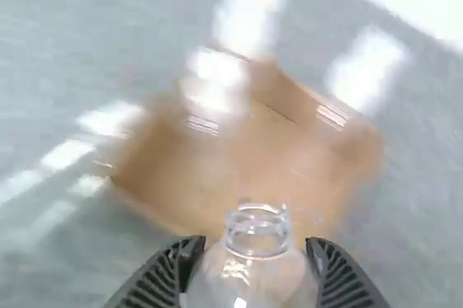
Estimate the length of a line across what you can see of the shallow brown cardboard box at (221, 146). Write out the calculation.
True size ≈ 20.9 cm
Endpoints: (151, 104), (339, 218)
Size in pixels = sqrt((339 - 151)^2 + (218 - 104)^2) = 220 px
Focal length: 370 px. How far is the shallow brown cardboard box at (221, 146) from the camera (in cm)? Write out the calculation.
Distance = focal length * true size / size in pixels = 370 * 20.9 / 220 = 35.1 cm
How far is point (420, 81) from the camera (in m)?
0.45
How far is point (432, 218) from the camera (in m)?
0.38
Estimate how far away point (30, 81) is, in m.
0.34
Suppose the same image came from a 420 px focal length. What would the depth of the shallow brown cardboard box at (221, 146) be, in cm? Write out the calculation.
Distance = focal length * true size / size in pixels = 420 * 20.9 / 220 = 39.9 cm
